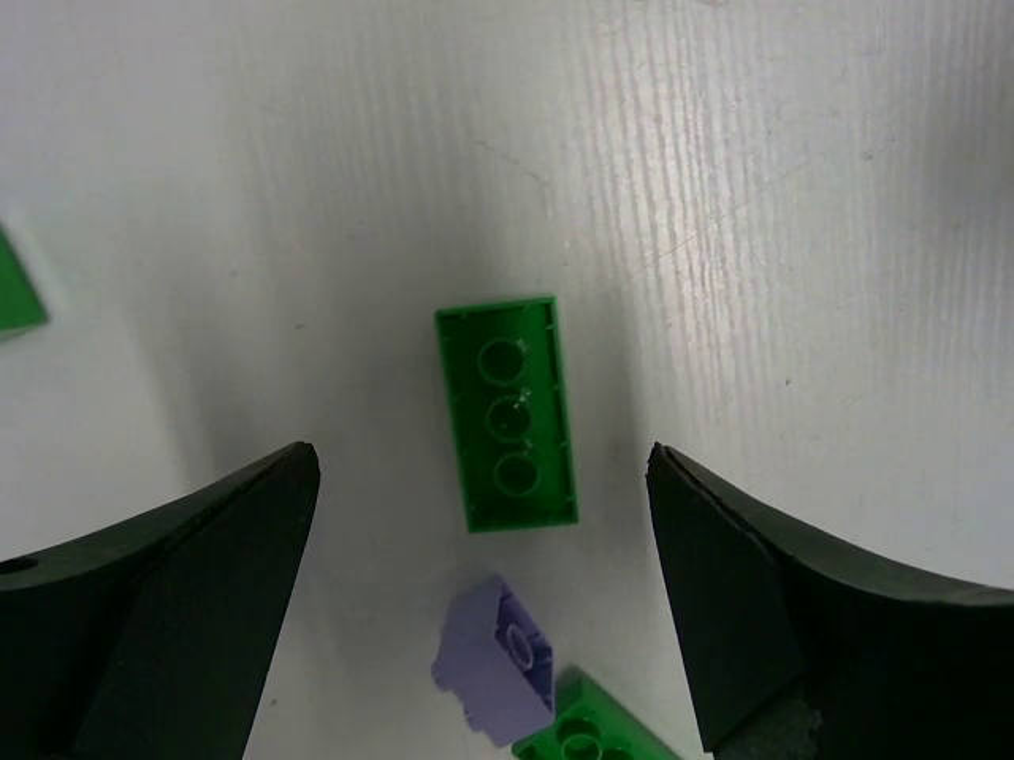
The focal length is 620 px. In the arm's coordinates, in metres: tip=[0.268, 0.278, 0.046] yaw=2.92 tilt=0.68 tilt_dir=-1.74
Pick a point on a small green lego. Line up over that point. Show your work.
Small green lego: pixel (22, 312)
Spot straight below the gripper: (487, 434)
Error right in the picture ≈ -0.130 m
Error up in the picture ≈ 0.031 m
Picture right, in the arm's axes = (cos(yaw), sin(yaw)) = (cos(2.92), sin(2.92)) = (-0.976, 0.220)
Picture up, in the arm's axes = (-sin(yaw), cos(yaw)) = (-0.220, -0.976)
Move = error right × picture right + error up × picture up = -0.130 × (-0.976, 0.220) + 0.031 × (-0.220, -0.976) = (0.120, -0.059) m
Goal = tip + move = (0.268, 0.278) + (0.120, -0.059) = (0.388, 0.219) m
Length of the move = √(0.120² + (-0.059)²) = 0.134 m
Lined up before moving (within 0.02 m)? 0.134 ≥ 0.02, so no
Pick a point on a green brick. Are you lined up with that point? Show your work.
Green brick: pixel (498, 347)
Spot straight below the gripper: (487, 434)
Error right in the picture ≈ 0.003 m
Error up in the picture ≈ 0.024 m
Picture right, in the arm's axes = (cos(yaw), sin(yaw)) = (cos(2.92), sin(2.92)) = (-0.976, 0.220)
Picture up, in the arm's axes = (-sin(yaw), cos(yaw)) = (-0.220, -0.976)
Move = error right × picture right + error up × picture up = 0.003 × (-0.976, 0.220) + 0.024 × (-0.220, -0.976) = (-0.008, -0.023) m
Goal = tip + move = (0.268, 0.278) + (-0.008, -0.023) = (0.260, 0.255) m
Length of the move = √((-0.008)² + (-0.023)²) = 0.024 m
Lined up (within 0.02 m)? 0.024 ≥ 0.02, so no
